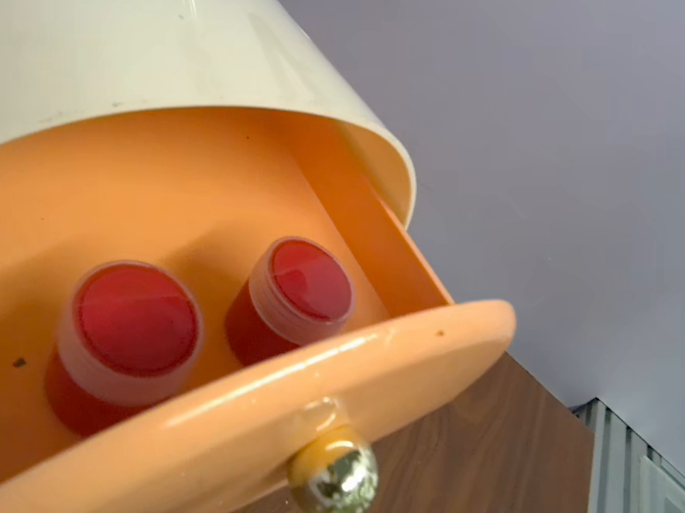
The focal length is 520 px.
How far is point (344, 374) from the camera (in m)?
0.102
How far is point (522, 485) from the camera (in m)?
0.468
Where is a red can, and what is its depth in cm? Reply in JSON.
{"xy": [292, 304], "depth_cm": 16.0}
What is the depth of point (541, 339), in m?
0.611
